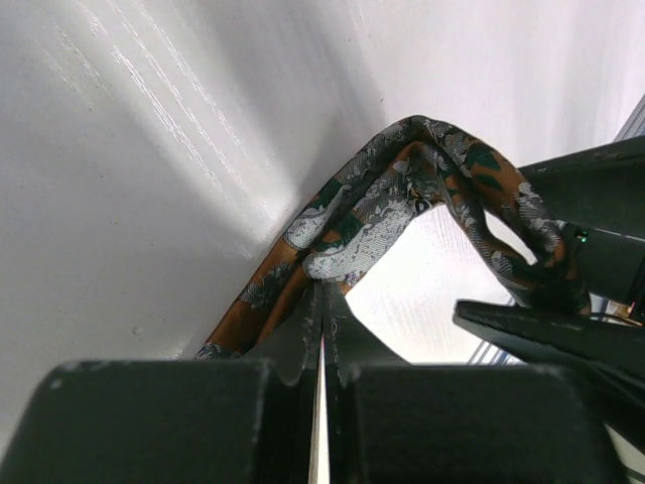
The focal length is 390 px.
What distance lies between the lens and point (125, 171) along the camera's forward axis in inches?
3.61

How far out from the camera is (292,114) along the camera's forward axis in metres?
0.12

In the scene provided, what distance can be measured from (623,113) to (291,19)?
0.45 meters

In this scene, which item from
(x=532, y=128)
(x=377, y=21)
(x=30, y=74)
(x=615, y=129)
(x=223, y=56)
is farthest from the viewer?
(x=615, y=129)

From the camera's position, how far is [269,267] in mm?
125

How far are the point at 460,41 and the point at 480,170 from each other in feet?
0.28

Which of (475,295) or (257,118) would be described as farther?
(475,295)

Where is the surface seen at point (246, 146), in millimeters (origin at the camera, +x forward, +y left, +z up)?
(112, 23, 27)

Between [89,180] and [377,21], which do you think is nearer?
[89,180]

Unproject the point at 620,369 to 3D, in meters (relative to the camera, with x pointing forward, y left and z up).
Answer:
(0.080, -0.061, -0.027)

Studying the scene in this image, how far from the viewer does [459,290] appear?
0.836ft

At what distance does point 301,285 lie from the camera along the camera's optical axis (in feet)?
0.42

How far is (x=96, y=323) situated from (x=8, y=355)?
18 millimetres

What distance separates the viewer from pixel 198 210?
4.24 inches

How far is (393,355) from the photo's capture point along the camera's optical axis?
0.08m

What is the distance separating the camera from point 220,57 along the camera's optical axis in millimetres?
99

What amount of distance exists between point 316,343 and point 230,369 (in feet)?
0.20

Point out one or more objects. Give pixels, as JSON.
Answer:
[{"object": "tie", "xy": [443, 150]}]
